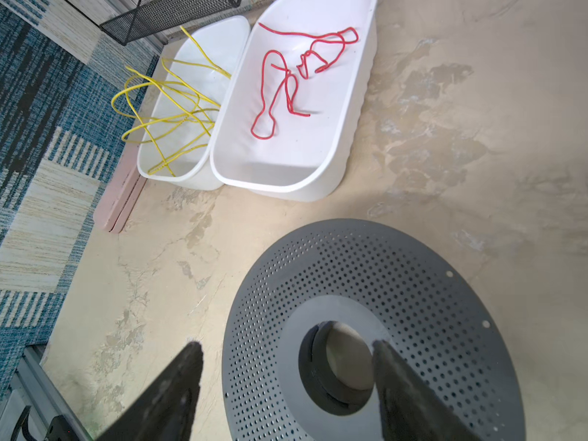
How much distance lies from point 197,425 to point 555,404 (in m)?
0.323

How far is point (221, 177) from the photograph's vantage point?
277 mm

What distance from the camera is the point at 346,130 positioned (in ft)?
0.781

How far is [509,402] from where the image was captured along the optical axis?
132 millimetres

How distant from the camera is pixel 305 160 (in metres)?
0.309

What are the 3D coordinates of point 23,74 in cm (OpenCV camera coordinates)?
(-51.3, -25.9, 45.2)

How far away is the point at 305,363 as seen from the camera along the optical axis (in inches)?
7.78

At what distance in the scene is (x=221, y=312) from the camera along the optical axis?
0.309 meters

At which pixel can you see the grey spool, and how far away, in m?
[415, 289], 0.163 m

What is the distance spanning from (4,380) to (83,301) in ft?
0.850

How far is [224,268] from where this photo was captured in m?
0.326

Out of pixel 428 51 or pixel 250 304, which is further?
pixel 428 51

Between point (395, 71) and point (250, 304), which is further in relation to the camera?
point (395, 71)

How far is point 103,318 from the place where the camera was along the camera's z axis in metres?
0.416

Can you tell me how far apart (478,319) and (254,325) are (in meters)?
0.157

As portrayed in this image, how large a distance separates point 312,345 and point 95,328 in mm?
419

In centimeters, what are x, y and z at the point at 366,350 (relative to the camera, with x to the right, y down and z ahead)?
(6.5, 10.9, 22.5)

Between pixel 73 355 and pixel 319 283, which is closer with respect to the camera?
pixel 319 283
